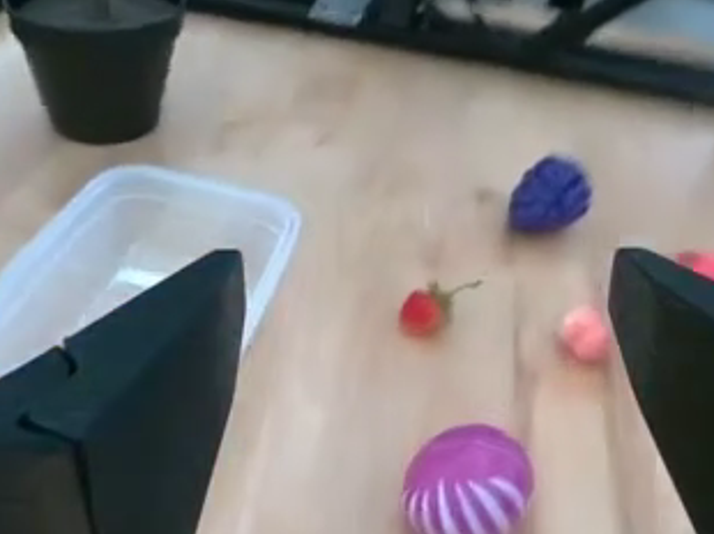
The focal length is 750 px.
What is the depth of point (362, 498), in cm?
33.6
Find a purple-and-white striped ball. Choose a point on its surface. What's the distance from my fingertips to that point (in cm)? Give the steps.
Where the fingertips would meet: at (436, 288), depth: about 11.0 cm
Purple-and-white striped ball: at (471, 477), depth: about 30.2 cm
Ahead = object depth - fingertip depth = 30.2 - 11.0 = 19.2 cm
Right of the fingertips: about 3.2 cm
Down from the fingertips: about 11.1 cm
Distance = sqrt(ahead^2 + right^2 + down^2) = sqrt(19.2^2 + 3.2^2 + 11.1^2) = 22.4 cm
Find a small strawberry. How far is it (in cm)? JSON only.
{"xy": [424, 311], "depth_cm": 42.1}
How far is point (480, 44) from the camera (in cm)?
73.6
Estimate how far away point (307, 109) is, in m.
0.624
